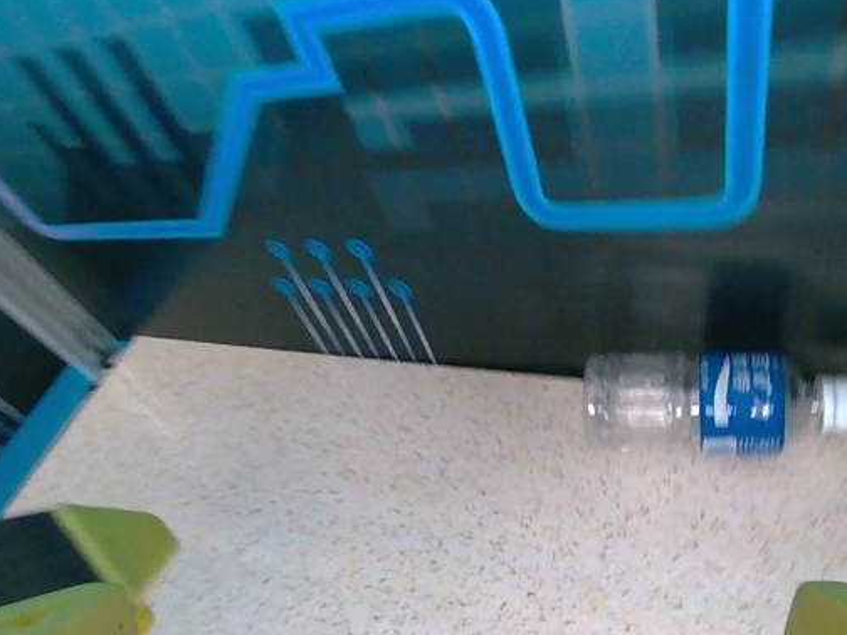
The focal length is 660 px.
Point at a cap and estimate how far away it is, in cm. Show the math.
Location: (841, 390)
Opposite edges: (841, 375), (841, 430)
Apparent size = 430 - 375 = 55 px
Physical size ≈ 3.3 cm
Depth = focal length · physical size / apparent size = 660 · 3.3 / 55 = 39.6 cm
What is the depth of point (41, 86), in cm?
44.4
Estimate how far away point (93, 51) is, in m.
0.403
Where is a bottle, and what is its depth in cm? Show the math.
Location: (736, 404)
Opposite edges: (724, 353), (724, 454)
Apparent size = 454 - 353 = 101 px
Physical size ≈ 6.1 cm
Depth = focal length · physical size / apparent size = 660 · 6.1 / 101 = 39.9 cm
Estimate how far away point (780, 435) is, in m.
0.378
